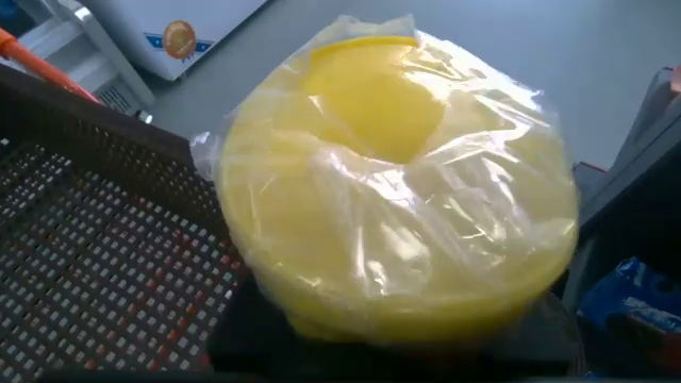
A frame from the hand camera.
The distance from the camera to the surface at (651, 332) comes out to 0.44 m.
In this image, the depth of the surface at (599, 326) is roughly 0.48 m.
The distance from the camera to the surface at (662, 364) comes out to 0.43 m.
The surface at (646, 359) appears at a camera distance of 0.45 m.
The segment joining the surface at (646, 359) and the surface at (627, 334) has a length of 0.03 m.
